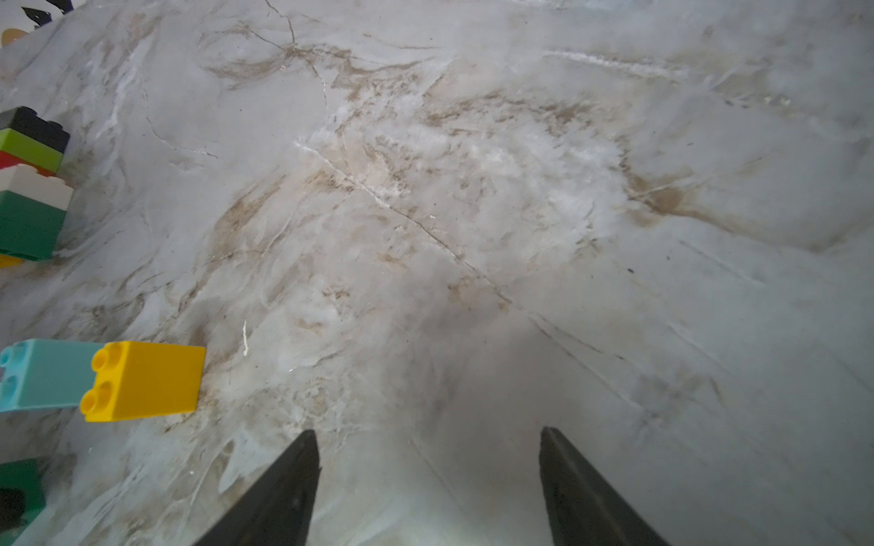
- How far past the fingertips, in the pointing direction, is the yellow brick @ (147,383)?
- About 4.1 centimetres.
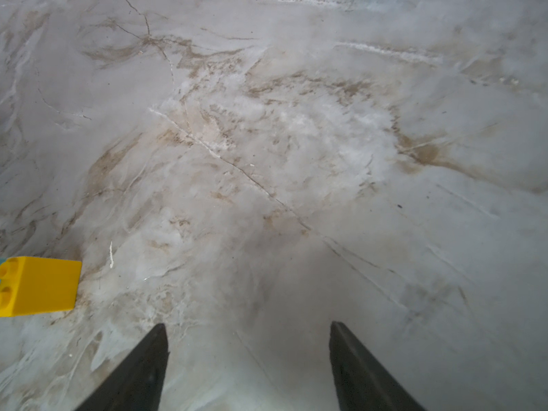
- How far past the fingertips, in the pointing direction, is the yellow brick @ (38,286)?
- About 4.3 centimetres.
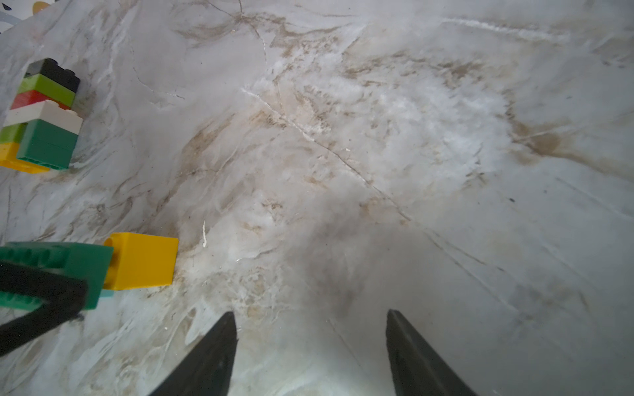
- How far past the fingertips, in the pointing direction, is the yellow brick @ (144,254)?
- About 5.0 centimetres.
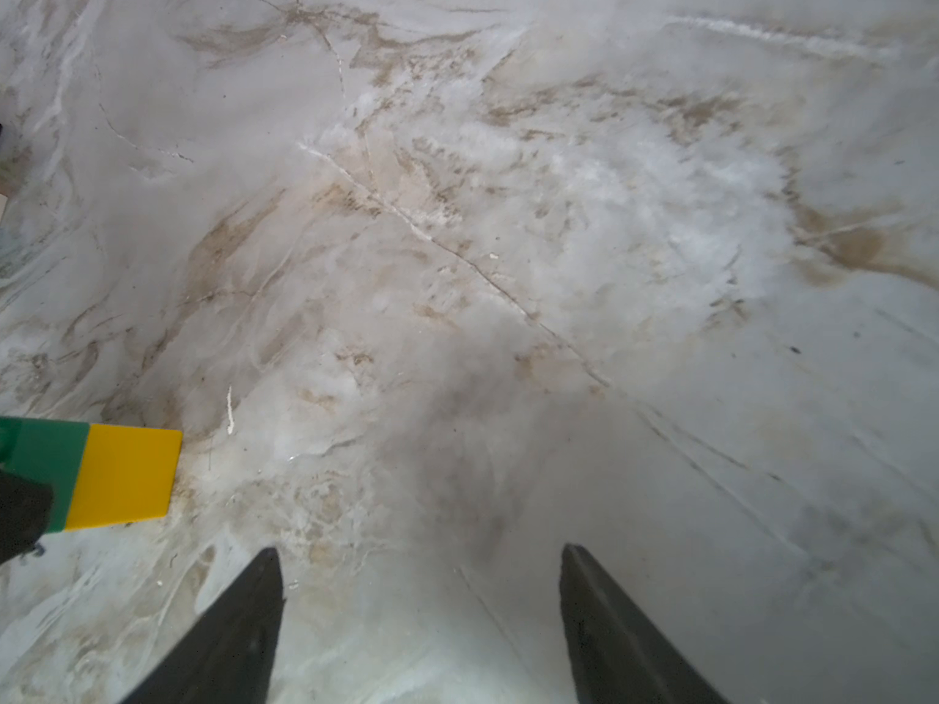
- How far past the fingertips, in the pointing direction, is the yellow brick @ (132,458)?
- About 5.2 centimetres.
